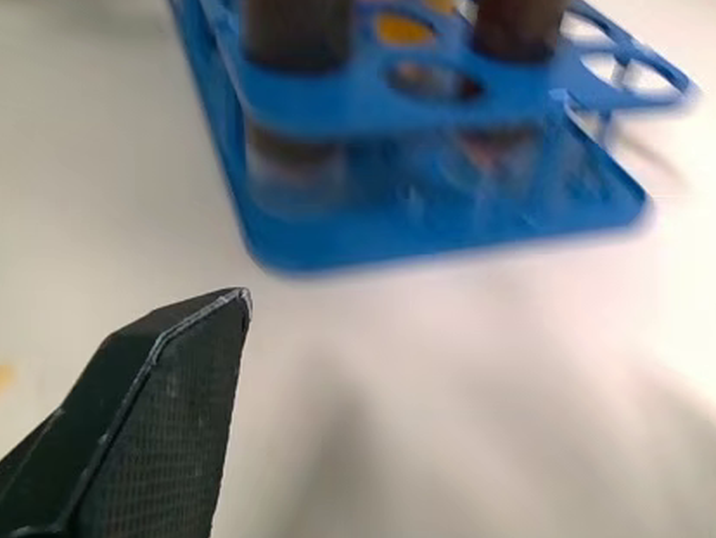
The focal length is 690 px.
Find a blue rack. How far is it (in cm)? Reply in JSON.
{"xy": [419, 199], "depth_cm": 19.6}
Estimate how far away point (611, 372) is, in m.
0.162
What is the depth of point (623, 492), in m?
0.137
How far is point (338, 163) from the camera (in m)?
0.183
